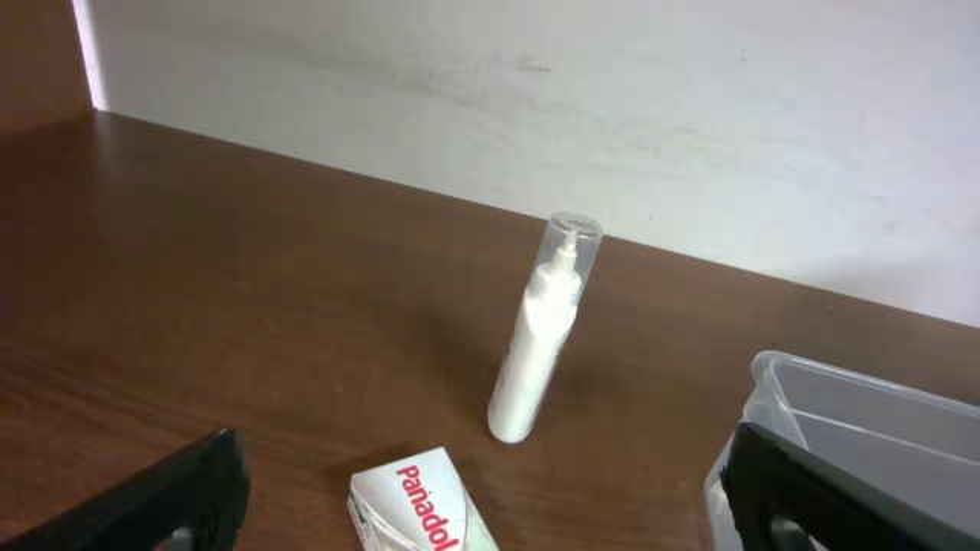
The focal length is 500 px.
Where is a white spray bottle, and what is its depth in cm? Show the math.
Position in the image: (573, 234)
Edges: (516, 320), (566, 336)
Size in the image = √((566 − 516)² + (336 − 320)²) = 52 px
True size ≈ 2.8 cm
Distance = focal length × true size ÷ size in the image = 500 × 2.8 ÷ 52 = 26.9 cm
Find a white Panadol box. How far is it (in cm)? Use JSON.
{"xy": [414, 510], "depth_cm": 22.8}
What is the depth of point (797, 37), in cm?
50.4
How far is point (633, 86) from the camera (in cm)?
54.8
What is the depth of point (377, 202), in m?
0.572
